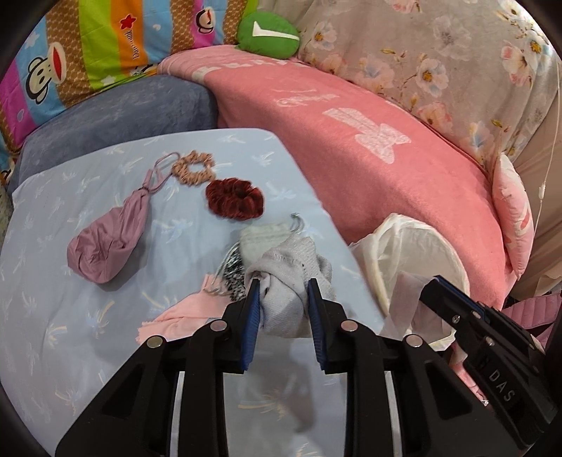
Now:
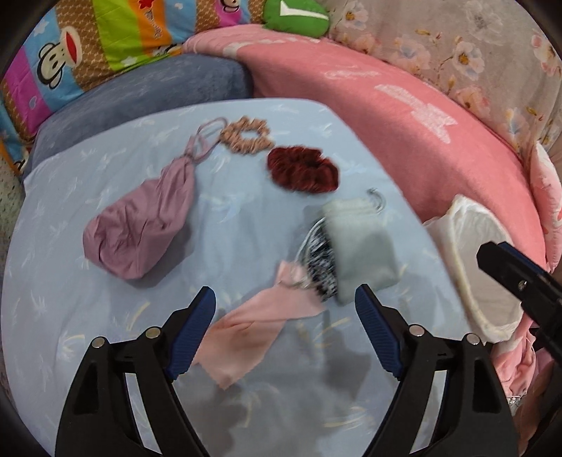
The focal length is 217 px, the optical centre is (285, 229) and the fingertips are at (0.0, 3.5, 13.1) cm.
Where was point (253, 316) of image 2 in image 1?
[182, 313]
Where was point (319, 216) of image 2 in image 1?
[237, 239]
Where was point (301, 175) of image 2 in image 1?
[229, 205]
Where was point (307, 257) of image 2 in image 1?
[224, 271]
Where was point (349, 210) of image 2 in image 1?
[263, 234]
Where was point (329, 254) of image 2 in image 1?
[241, 270]
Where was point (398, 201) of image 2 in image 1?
[324, 223]
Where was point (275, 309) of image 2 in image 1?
[199, 309]
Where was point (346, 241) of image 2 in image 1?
[255, 259]
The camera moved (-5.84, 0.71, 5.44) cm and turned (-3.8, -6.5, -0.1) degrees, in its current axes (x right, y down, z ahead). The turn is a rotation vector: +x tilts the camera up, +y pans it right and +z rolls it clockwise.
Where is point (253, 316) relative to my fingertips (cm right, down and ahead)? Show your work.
Match in image 1: (182, 313)
Lens distortion: too large to triangulate
Depth ≈ 15.4 cm
Right of the camera ≈ -2.5 cm
Down from the camera ≈ 6.6 cm
From the fingertips = (right, down, depth) − fingertips = (-2.5, 6.6, 15.4) − (0.0, 3.5, 13.1) = (-2.5, 3.1, 2.3) cm
Would closing now pinch that exact spot? no
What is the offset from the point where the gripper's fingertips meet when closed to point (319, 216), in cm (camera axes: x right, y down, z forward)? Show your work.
Match in image 1: (237, 239)
Lens distortion: small
With the camera's turn undone = (237, 239) rotated by (3.8, 6.5, 0.1) degrees = (262, 224)
Shift in x = 262 − 319 = -57 px
Pixels from centre = 262 − 285 = -23 px
Depth = (focal length × move right − pixels from centre × move ahead) / shift = (217 × (-5.84) − (-23) × 5.44) / (-57) = (-1267.28 − (-125.12)) / (-57) = -1142.16 / (-57) = 20.0 cm
Right of the camera = (x − centre x) × depth / focal length = (319 − 285) × 20.0 / 217 = 3.1 cm
Down from the camera = (y − centre y) × depth / focal length = (216 − 229) × 20.0 / 217 = -1.2 cm
From the fingertips = (right, down, depth) − fingertips = (3.1, -1.2, 20.0) − (0.0, 3.5, 13.1) = (3.1, -4.7, 6.9) cm
Would closing now pinch that exact spot? no
